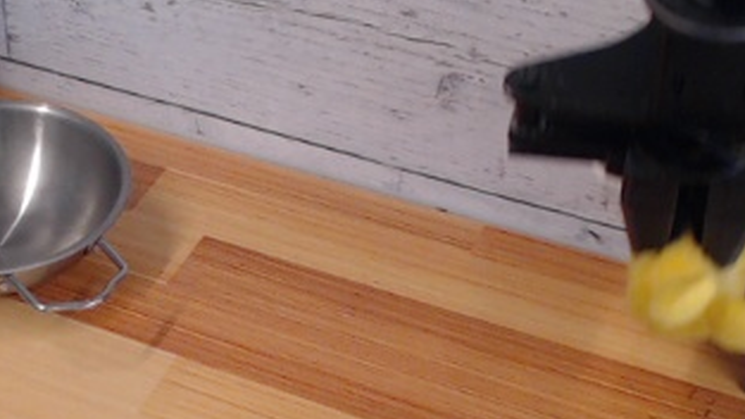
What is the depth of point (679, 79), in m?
0.356
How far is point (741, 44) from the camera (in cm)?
32.8
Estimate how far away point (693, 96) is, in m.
0.359
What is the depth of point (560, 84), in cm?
38.3
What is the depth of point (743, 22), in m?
0.325
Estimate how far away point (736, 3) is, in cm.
32.4
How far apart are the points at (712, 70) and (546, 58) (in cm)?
5.0
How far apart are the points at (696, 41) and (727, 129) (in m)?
0.042
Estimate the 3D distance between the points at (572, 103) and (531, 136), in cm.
2.2
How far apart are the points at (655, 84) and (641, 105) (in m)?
0.014
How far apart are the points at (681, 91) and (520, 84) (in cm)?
4.4
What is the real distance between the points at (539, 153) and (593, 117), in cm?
1.7
